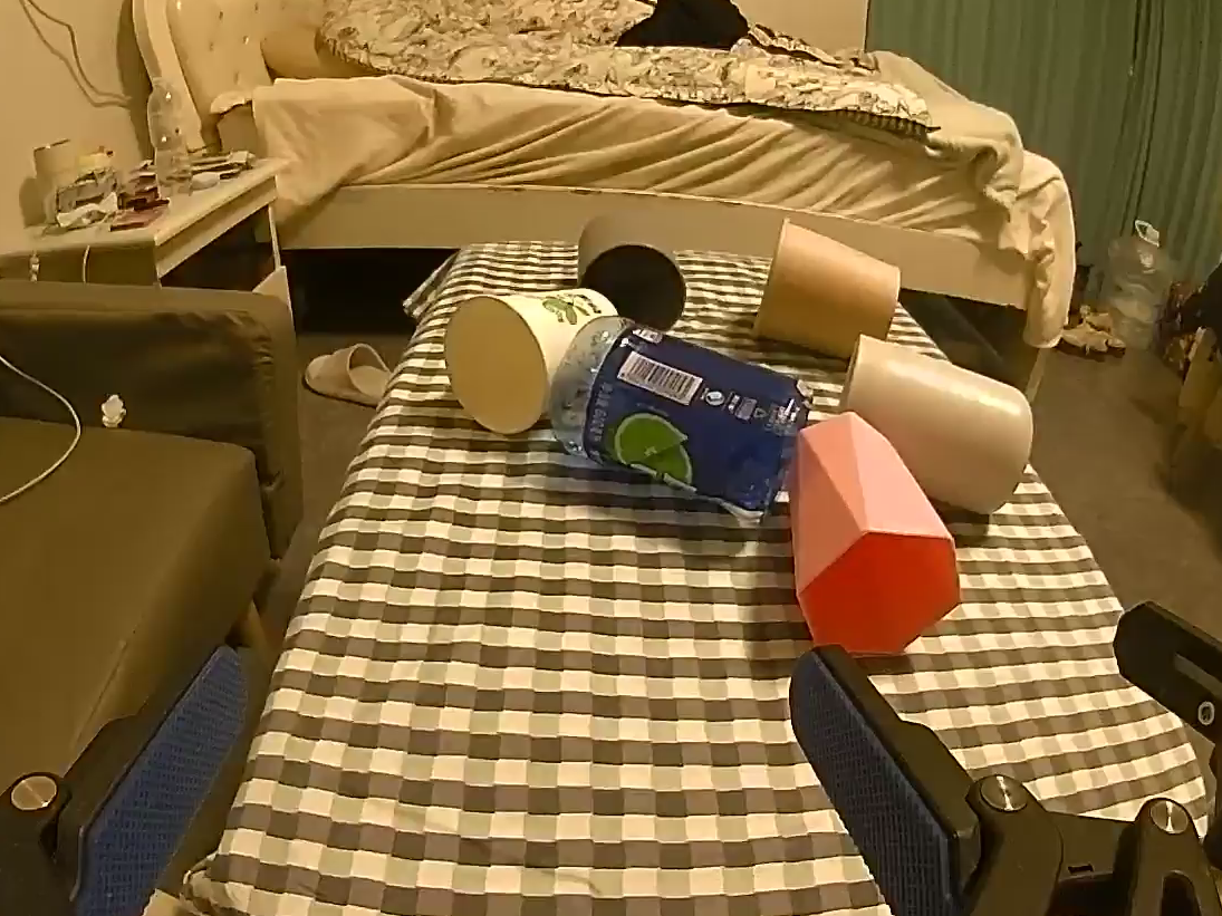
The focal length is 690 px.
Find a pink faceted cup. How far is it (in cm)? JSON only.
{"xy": [872, 552], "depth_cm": 21.4}
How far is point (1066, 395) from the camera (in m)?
1.466
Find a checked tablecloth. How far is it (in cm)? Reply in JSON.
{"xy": [542, 753], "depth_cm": 21.1}
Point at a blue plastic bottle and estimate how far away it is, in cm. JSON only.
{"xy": [688, 418], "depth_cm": 28.2}
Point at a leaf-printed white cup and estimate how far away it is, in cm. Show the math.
Position in the image: (520, 363)
Opposite edges: (465, 411), (558, 290)
Apparent size = √((558 − 465)² + (411 − 290)²) = 153 px
True size ≈ 8.0 cm
Depth = focal length × true size ÷ apparent size = 690 × 8.0 ÷ 153 = 36.1 cm
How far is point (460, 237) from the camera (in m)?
1.340
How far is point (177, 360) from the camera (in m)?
0.699
